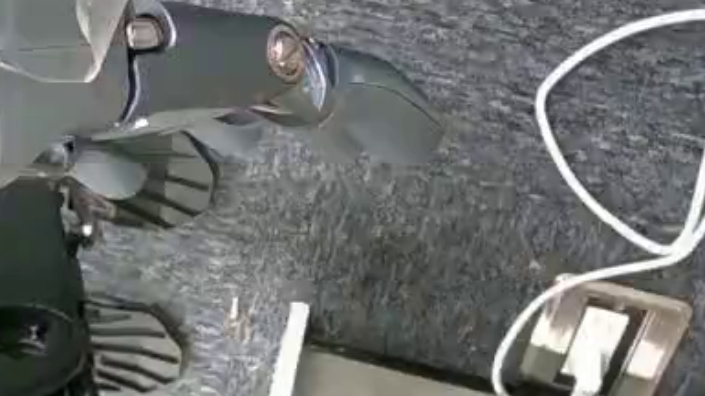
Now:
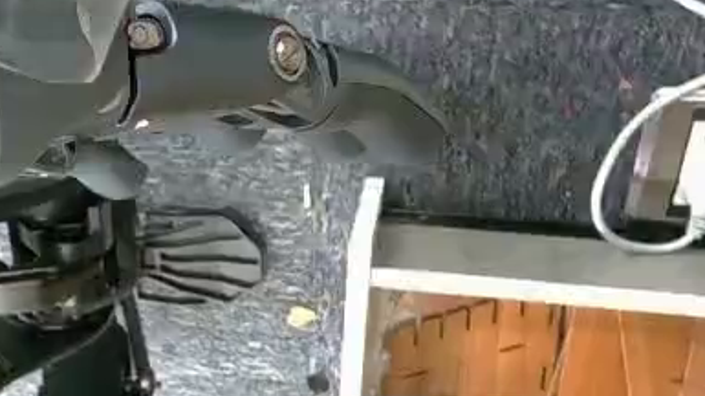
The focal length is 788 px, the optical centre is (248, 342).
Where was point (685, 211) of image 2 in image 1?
[570, 381]
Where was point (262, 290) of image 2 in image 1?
[177, 386]
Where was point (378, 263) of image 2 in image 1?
[296, 394]
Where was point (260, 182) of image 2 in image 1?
[192, 287]
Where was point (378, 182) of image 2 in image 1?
[303, 307]
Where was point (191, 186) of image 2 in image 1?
[124, 278]
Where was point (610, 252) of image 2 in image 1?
out of view
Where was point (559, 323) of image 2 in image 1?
out of view
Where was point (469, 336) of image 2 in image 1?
out of view
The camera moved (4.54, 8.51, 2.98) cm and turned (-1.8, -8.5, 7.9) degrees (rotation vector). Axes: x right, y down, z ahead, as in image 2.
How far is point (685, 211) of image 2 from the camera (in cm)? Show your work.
Same point in image 1: (570, 381)
Lens distortion: small
Without the rotation = (570, 381) rotated by (1.8, 8.5, -7.9) degrees = (717, 302)
Parallax in y = 302 - 211 = 91 px
Pixels from centre = 302 - 342 = -40 px
Depth = (focal length * move down - pixels from centre * move ahead) / parallax = (788 * 8.51 - (-40) * 2.98) / 91 = (6705.88 - (-119.2)) / 91 = 6825.08 / 91 = 75.0 cm
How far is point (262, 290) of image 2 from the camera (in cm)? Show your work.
Same point in image 1: (177, 386)
Lens distortion: small
Without the rotation = (177, 386) rotated by (1.8, 8.5, -7.9) degrees = (299, 362)
Parallax in y = 362 - 290 = 72 px
Pixels from centre = 362 - 342 = 20 px
Depth = (focal length * move down - pixels from centre * move ahead) / parallax = (788 * 8.51 - 20 * 2.98) / 72 = (6705.88 - 59.6) / 72 = 6646.28 / 72 = 92.3 cm
